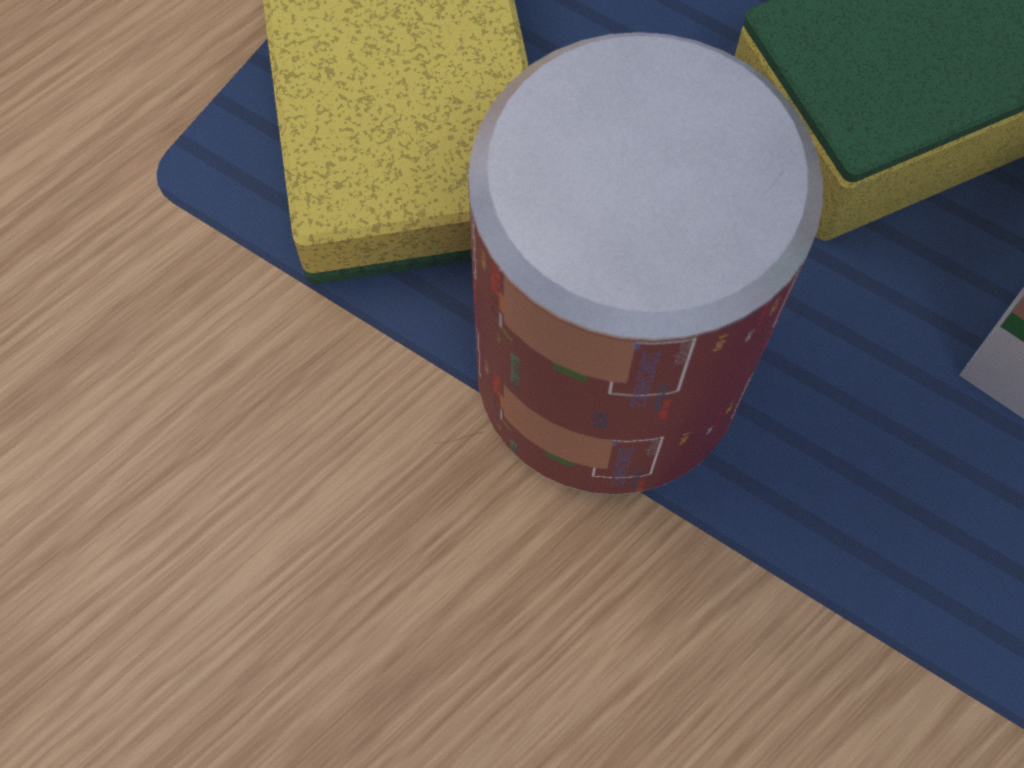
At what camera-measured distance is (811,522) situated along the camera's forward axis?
13.85 inches

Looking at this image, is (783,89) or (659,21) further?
(659,21)

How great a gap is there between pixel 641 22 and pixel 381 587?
19.9cm

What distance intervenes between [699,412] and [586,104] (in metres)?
0.08

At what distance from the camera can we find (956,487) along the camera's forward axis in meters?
0.36

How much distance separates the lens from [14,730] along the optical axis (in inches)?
12.98

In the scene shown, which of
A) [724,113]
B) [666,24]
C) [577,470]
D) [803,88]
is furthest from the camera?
[666,24]

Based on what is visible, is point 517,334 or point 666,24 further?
point 666,24

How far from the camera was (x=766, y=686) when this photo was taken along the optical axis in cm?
33.5

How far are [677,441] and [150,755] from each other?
0.15 metres

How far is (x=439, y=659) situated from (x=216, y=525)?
71mm

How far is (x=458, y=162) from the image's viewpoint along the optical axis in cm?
36.4

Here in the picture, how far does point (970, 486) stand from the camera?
35.6cm

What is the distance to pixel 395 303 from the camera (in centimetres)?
37.6

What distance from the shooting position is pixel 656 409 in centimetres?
29.2

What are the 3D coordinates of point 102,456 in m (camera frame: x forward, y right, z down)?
(0.358, -0.113, 0.020)

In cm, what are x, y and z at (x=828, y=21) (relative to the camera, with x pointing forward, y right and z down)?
(36.7, 9.0, -10.3)
